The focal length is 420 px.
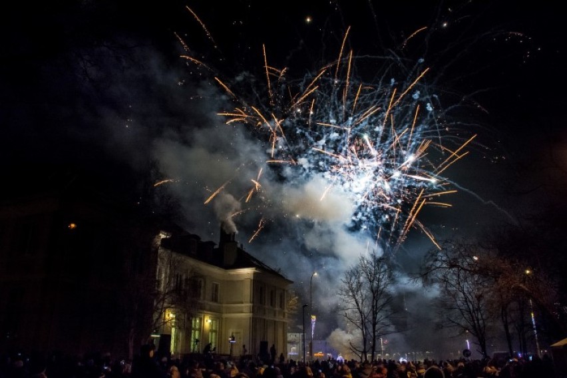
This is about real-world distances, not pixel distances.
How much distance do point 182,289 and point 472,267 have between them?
57.5 feet

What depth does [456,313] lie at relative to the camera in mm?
56812

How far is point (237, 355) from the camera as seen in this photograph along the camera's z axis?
39969 mm

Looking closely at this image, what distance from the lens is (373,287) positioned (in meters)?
39.7

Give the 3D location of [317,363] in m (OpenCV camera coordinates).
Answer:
(1.79, 9.11, 21.78)

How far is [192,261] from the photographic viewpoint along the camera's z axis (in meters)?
37.7

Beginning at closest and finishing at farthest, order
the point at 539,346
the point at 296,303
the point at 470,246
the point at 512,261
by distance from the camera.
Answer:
1. the point at 512,261
2. the point at 470,246
3. the point at 539,346
4. the point at 296,303

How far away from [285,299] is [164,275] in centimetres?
2487

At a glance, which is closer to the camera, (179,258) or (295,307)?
(179,258)

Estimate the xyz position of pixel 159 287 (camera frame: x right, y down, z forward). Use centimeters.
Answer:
(-767, 606, 2581)

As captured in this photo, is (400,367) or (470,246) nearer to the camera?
(400,367)

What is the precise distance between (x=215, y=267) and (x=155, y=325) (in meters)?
16.5

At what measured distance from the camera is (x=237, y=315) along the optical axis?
41.8 metres

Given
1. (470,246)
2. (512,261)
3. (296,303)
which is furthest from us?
(296,303)

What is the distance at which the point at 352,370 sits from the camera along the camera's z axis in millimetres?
16109

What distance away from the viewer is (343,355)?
7994cm

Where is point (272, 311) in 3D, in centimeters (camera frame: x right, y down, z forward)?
(-121, 1351, 4597)

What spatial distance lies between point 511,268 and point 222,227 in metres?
31.8

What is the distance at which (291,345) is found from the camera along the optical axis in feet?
242

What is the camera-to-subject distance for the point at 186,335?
3541cm

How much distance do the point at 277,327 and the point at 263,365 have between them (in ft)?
99.7

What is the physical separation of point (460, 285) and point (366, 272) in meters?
8.51

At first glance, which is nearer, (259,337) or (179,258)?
(179,258)
